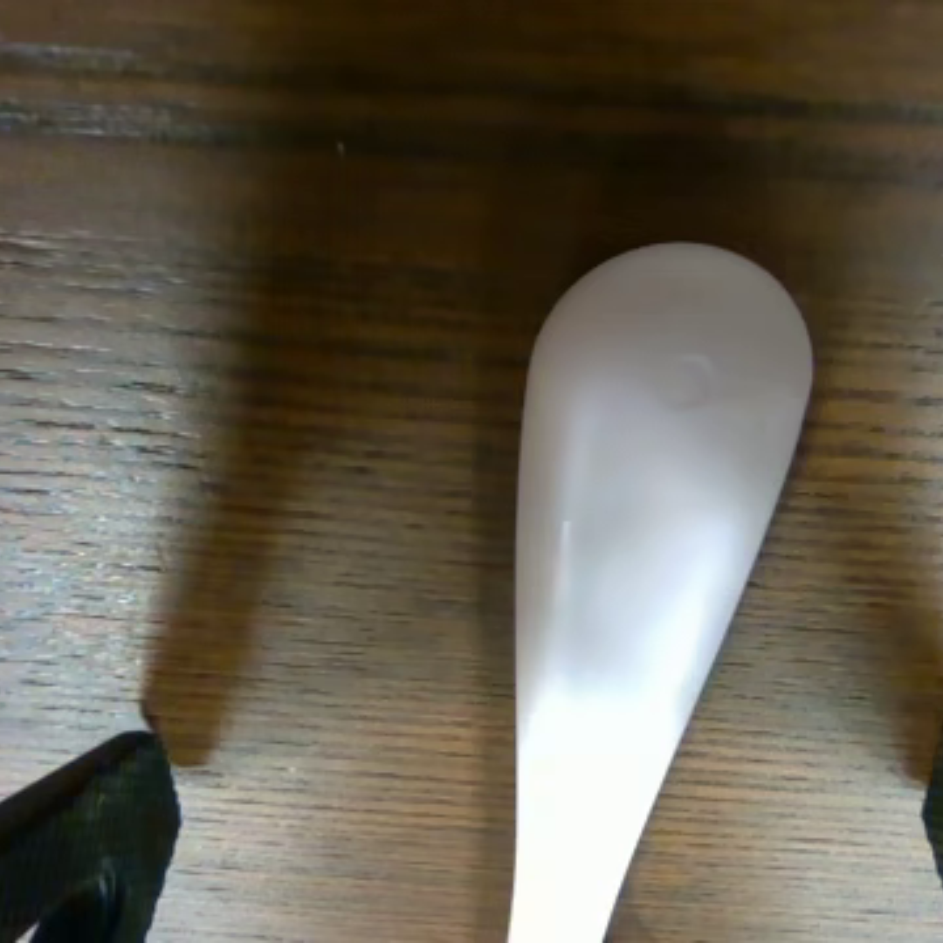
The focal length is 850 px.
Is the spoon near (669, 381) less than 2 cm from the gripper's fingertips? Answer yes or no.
No.
